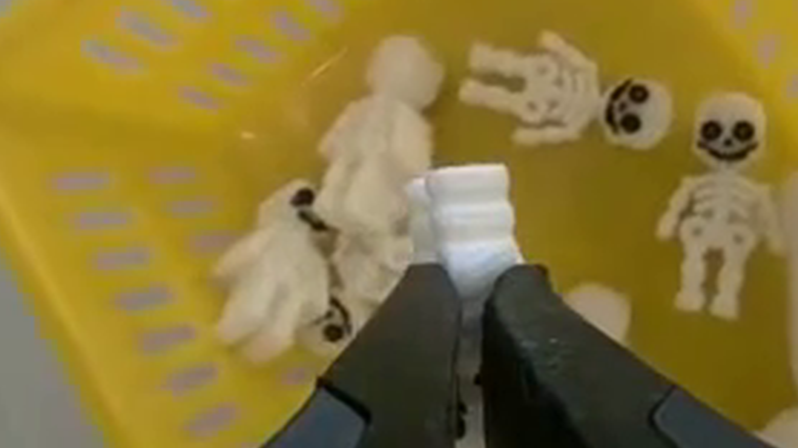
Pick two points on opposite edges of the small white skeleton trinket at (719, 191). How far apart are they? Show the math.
Actual size ≈ 3.5 cm
Edge pixels: (719, 93), (719, 317)
Apparent size = 317 - 93 = 224 px
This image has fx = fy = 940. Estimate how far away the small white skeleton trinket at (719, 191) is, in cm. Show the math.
Depth = focal length * actual size / apparent size = 940 * 3.5 / 224 = 14.7 cm
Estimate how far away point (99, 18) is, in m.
0.14
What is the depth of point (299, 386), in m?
0.15
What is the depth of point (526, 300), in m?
0.10
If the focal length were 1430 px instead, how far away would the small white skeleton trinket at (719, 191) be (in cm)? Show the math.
Depth = focal length * actual size / apparent size = 1430 * 3.5 / 224 = 22.3 cm
